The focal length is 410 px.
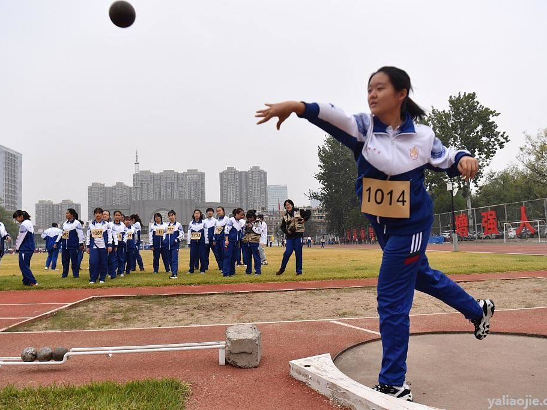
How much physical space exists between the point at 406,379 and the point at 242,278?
305 inches

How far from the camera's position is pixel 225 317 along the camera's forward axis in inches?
223

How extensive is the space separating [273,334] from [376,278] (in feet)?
19.3

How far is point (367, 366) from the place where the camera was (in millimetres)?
3323

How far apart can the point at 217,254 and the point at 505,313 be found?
386 inches

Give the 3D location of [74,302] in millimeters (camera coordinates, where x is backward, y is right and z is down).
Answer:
(-7263, -3565, 1740)

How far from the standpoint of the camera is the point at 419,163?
9.06 ft

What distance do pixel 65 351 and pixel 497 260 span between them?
47.3ft

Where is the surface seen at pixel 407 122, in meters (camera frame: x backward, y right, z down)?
(-2.87, 0.93, -0.57)

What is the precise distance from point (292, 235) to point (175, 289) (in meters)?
3.64

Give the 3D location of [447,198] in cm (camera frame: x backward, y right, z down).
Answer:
(-5776, 2443, -84)

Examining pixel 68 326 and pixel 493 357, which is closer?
pixel 493 357

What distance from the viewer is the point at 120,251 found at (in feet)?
42.9

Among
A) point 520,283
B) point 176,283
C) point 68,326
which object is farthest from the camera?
point 176,283

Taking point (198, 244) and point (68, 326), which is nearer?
point (68, 326)

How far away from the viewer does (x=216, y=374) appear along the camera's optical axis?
327cm

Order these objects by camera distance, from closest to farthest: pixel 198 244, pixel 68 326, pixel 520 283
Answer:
pixel 68 326 → pixel 520 283 → pixel 198 244

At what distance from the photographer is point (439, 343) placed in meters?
4.00

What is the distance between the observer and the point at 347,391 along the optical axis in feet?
8.13

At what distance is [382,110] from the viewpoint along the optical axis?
2.79 m

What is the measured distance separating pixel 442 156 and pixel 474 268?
9.88 m

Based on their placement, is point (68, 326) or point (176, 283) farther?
point (176, 283)

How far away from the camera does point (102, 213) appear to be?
1129cm
